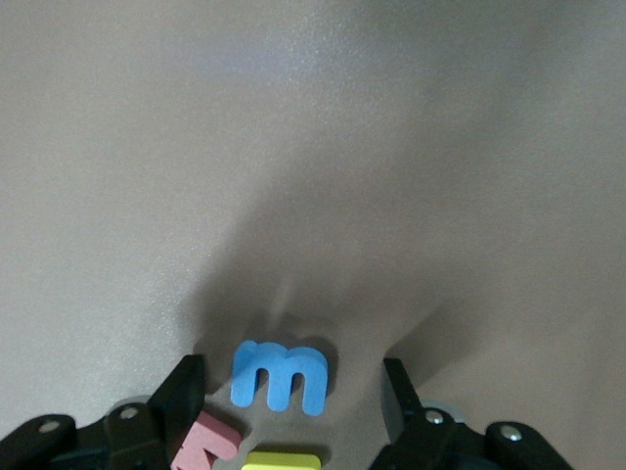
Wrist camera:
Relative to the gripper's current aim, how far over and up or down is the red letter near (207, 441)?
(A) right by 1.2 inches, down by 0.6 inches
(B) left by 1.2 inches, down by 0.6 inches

B

